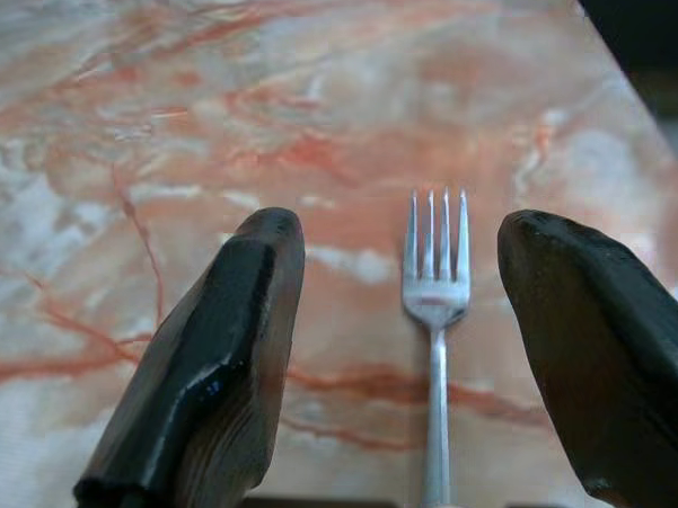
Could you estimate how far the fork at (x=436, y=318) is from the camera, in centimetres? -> about 14 cm
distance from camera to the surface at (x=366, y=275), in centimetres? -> about 16 cm
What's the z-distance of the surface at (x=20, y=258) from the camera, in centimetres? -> about 18 cm
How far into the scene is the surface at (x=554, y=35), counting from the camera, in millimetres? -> about 274 mm
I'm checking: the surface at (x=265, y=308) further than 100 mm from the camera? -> no
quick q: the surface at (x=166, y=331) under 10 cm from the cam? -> yes
